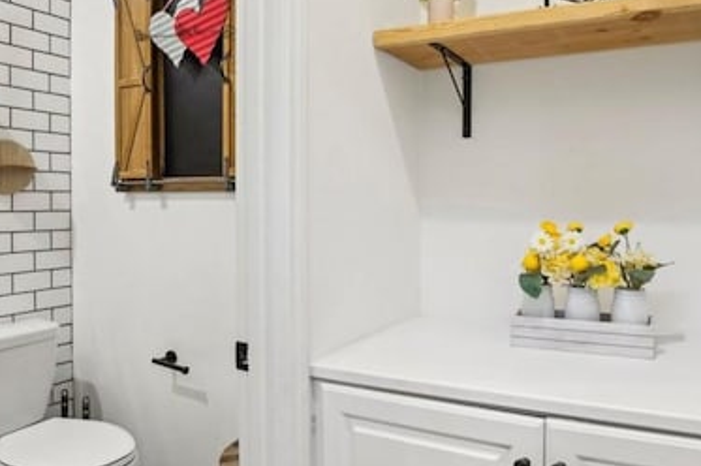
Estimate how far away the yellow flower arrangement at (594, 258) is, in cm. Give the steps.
Endpoints: (518, 275), (669, 264)
Physical size ≈ 33.0 cm
Size in pixels = sqrt((669 - 518)^2 + (275 - 264)^2) = 151 px
Focal length ≈ 600 px
Depth = focal length * physical size / size in pixels = 600 * 33.0 / 151 = 131.1 cm
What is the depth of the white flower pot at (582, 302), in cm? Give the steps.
Endpoints: (564, 307), (599, 307)
Physical size ≈ 7.7 cm
Size in pixels = 599 - 564 = 35 px
Depth = focal length * physical size / size in pixels = 600 * 7.7 / 35 = 132.0 cm
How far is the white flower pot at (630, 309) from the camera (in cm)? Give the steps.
Endpoints: (611, 307), (650, 307)
Physical size ≈ 8.3 cm
Size in pixels = 650 - 611 = 39 px
Depth = focal length * physical size / size in pixels = 600 * 8.3 / 39 = 127.7 cm
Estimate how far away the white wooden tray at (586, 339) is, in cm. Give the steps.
Endpoints: (510, 327), (679, 340)
Physical size ≈ 36.0 cm
Size in pixels = sqrt((679 - 510)^2 + (340 - 327)^2) = 169 px
Depth = focal length * physical size / size in pixels = 600 * 36.0 / 169 = 127.8 cm
